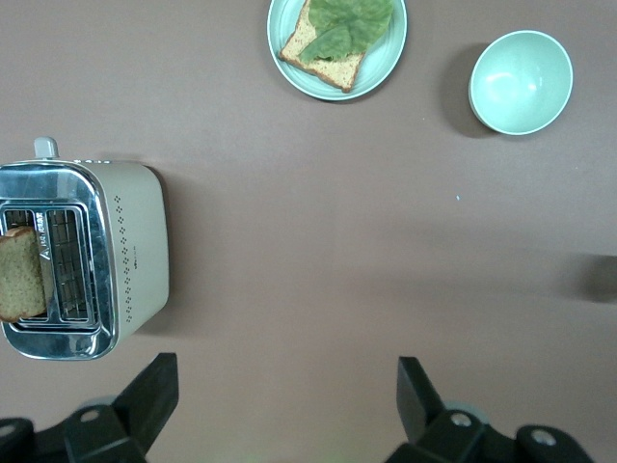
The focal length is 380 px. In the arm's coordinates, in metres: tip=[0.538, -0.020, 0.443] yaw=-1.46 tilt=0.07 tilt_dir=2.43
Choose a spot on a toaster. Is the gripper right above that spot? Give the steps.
Toaster: pixel (94, 212)
Spot straight below the gripper: (319, 237)
Gap right in the image ≈ -0.257 m
Gap up in the image ≈ 0.058 m
Image right, in the arm's axes = (cos(yaw), sin(yaw)) = (cos(-1.46), sin(-1.46)) = (0.111, -0.994)
Image up, in the arm's axes = (-sin(yaw), cos(yaw)) = (0.994, 0.111)
Move = gap right * image right + gap up * image up = -0.257 * (0.111, -0.994) + 0.058 * (0.994, 0.111) = (0.029, 0.262) m
New position = tip + move = (0.538, -0.020) + (0.029, 0.262) = (0.567, 0.242) m
Distance to move = sqrt(0.029^2 + 0.262^2) = 0.264 m
Lined up (within 0.02 m)? 0.264 >= 0.02, so no
